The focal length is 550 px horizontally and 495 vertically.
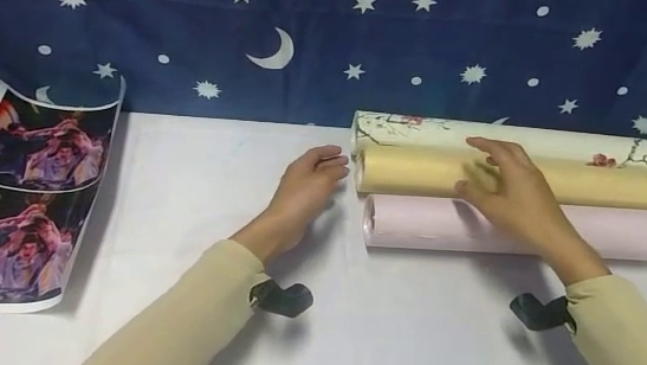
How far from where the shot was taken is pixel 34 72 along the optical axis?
2.218 ft

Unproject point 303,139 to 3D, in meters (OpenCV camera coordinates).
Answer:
(-0.028, -0.067, 0.771)

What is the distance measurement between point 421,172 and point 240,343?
29.2 centimetres

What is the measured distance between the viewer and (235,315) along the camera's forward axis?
18.74 inches

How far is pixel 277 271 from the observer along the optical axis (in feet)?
2.053

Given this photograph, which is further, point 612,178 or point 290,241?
point 612,178

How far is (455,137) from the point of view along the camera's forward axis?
27.68 inches

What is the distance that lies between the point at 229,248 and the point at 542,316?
298 mm

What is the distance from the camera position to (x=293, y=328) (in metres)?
0.579

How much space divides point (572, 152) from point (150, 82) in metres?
0.571

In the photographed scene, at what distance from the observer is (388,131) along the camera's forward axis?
70.5cm

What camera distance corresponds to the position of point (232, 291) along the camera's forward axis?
0.469m

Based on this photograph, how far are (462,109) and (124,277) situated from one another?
19.96 inches

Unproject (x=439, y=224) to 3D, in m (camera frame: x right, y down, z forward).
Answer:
(0.126, 0.051, 0.621)

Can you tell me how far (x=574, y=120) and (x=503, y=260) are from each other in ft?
0.942

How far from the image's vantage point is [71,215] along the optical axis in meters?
0.597

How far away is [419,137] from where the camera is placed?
70.6 centimetres

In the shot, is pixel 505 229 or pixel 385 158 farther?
pixel 385 158

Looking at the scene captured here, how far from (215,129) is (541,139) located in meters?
0.447

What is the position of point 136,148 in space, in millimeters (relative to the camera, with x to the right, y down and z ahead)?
(-243, -49, 708)
